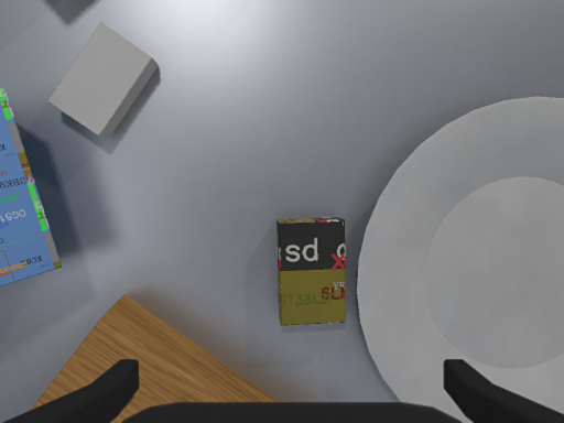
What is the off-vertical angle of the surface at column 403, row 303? Approx. 71 degrees
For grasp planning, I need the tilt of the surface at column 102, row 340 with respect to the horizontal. Approx. 0 degrees
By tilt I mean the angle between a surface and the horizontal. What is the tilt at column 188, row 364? Approx. 90 degrees
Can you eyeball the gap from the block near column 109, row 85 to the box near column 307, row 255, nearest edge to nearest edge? Approx. 4.0 in
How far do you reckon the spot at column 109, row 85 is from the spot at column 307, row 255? Approx. 5.4 in
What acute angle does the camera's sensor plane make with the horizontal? Approx. 7 degrees
